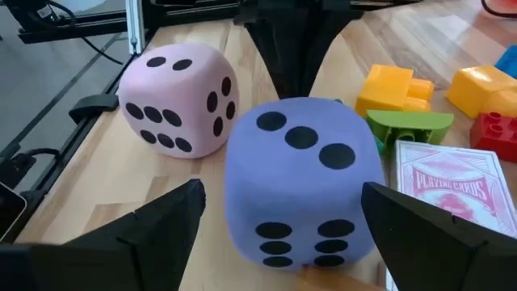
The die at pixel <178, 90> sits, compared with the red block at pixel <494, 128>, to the left in the photo.
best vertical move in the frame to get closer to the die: up
